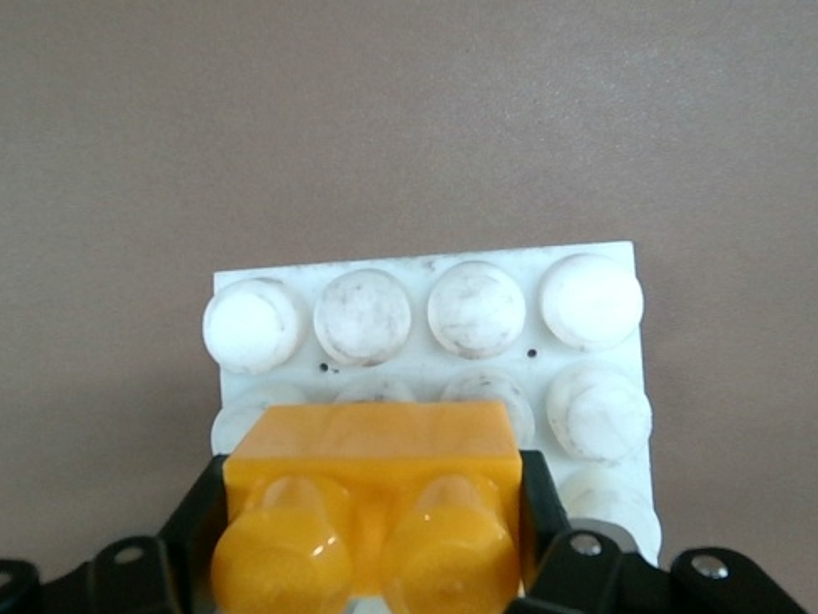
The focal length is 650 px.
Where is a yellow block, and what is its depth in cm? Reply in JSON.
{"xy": [360, 499], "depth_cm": 13.3}
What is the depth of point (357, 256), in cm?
20.5
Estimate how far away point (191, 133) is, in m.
0.207
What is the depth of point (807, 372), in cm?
19.6
